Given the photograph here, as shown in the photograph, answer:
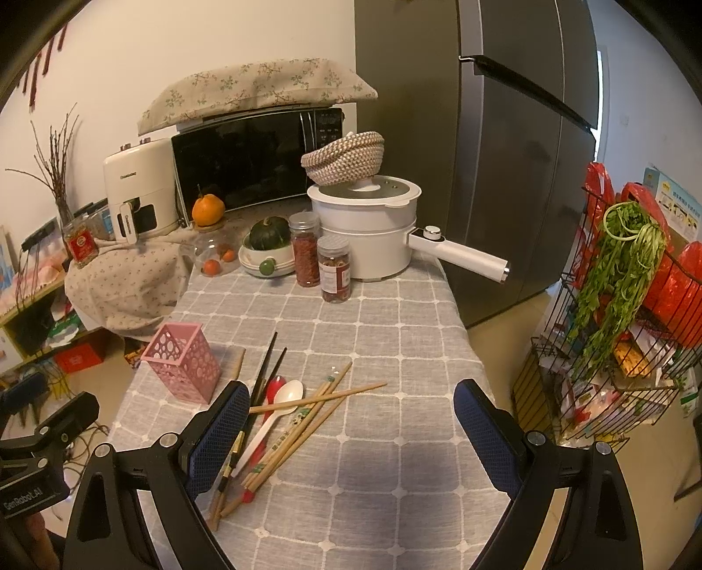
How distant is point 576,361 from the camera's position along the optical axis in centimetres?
35.5

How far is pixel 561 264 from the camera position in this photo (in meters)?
0.986

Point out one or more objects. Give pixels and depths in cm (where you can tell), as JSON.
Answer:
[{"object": "long handle", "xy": [461, 256], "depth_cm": 45.8}, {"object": "red spoon", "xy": [274, 388], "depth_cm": 36.1}, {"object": "pink perforated holder", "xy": [182, 361], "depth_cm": 28.2}, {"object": "wire rack", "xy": [649, 395]}, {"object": "white spoon", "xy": [272, 418], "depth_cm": 31.6}]

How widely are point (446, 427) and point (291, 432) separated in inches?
7.81

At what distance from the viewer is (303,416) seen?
32.7cm

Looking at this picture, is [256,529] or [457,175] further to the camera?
[457,175]

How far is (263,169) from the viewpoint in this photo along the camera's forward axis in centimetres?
59.9

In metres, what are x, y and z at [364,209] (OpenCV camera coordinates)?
(0.021, -0.173, 0.452)

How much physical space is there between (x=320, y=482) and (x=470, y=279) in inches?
26.37

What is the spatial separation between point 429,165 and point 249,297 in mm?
557

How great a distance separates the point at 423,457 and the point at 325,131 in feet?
2.406

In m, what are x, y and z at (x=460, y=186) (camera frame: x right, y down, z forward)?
(0.253, -0.286, 0.552)

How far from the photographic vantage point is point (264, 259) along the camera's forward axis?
543 mm

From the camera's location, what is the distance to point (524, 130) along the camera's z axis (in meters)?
0.465

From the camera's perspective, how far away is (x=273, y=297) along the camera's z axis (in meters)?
0.532

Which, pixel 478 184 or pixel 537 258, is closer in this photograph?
pixel 478 184

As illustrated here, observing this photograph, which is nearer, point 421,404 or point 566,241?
point 421,404

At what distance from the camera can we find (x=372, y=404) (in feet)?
1.142
